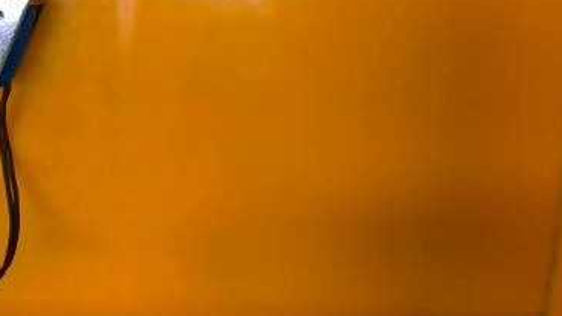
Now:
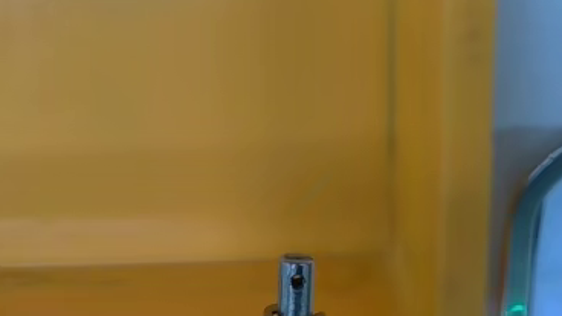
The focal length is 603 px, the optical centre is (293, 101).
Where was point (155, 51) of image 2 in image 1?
[288, 203]
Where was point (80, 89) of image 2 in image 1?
[192, 240]
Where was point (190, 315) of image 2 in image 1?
out of view
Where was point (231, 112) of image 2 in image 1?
[367, 276]
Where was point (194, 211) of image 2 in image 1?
out of view
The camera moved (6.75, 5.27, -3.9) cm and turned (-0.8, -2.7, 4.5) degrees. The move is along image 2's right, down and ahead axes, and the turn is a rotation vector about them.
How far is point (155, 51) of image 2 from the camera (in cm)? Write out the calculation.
Match in image 1: (288, 203)
Lens distortion: small
Corrected for the turn = (288, 203) rotated by (0.8, 2.7, -4.5) degrees = (324, 193)
Disparity in x = 324 - 155 = 169 px
Pixels from centre = 324 - 293 = 31 px
Depth = (focal length * move right - pixels from centre * move ahead) / disparity = (603 * 6.75 - 31 * (-3.9)) / 169 = (4070.25 - (-120.9)) / 169 = 4191.15 / 169 = 24.8 cm
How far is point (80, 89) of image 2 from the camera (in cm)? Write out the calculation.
Match in image 1: (192, 240)
Lens distortion: small
Corrected for the turn = (192, 240) rotated by (0.8, 2.7, -4.5) degrees = (232, 237)
Disparity in x = 232 - 80 = 152 px
Pixels from centre = 232 - 293 = -61 px
Depth = (focal length * move right - pixels from centre * move ahead) / disparity = (603 * 6.75 - (-61) * (-3.9)) / 152 = (4070.25 - 237.9) / 152 = 3832.35 / 152 = 25.2 cm
